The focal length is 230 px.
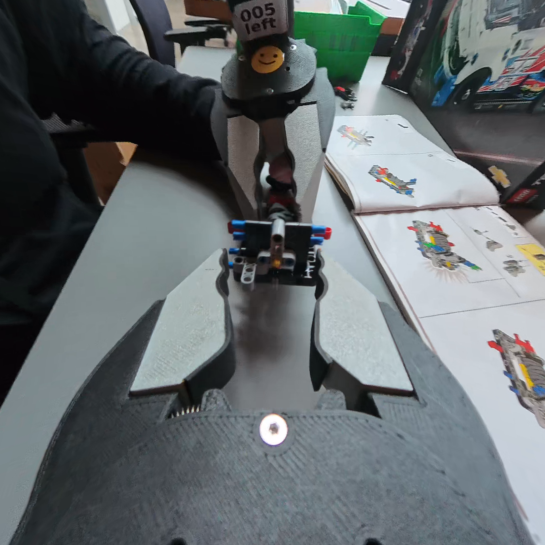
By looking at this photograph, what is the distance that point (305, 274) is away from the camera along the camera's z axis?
14.6 centimetres

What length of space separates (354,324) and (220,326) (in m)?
0.048

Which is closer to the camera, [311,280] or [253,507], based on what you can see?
[253,507]

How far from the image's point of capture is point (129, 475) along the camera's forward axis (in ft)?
0.141

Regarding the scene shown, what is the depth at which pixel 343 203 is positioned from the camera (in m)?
0.281

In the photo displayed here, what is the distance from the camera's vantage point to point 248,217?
0.166 meters

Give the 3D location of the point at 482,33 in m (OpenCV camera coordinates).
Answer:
(0.304, -0.347, 0.331)

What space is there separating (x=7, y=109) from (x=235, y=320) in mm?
249

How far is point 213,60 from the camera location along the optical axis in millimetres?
561

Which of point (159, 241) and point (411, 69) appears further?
point (411, 69)

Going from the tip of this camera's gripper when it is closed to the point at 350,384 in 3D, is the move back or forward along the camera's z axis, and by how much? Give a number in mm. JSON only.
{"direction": "back", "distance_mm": 88}

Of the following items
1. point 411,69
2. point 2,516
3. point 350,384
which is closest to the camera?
point 350,384

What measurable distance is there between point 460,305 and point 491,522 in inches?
8.12

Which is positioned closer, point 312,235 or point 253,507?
point 253,507

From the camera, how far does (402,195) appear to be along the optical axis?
0.920ft

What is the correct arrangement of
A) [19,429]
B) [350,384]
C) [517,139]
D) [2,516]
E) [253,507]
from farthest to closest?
1. [517,139]
2. [19,429]
3. [2,516]
4. [350,384]
5. [253,507]

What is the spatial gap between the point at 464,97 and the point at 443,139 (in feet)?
0.190

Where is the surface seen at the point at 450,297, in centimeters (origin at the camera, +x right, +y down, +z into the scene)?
(16.0, 2.3, 20.6)

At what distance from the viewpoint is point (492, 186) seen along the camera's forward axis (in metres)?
0.286

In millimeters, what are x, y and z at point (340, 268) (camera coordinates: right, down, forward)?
(33, -2, 113)

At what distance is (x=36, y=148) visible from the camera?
0.679 feet

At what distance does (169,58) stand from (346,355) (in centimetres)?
146.8

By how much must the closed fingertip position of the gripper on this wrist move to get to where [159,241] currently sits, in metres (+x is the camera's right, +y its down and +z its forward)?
(-0.113, -0.017, 0.077)

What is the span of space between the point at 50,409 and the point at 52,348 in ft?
0.138

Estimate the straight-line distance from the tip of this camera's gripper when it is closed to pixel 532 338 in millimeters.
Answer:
227

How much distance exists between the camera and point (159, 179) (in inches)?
11.30

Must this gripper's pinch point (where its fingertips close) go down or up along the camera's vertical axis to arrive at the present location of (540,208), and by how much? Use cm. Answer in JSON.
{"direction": "up", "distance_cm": 6.7}
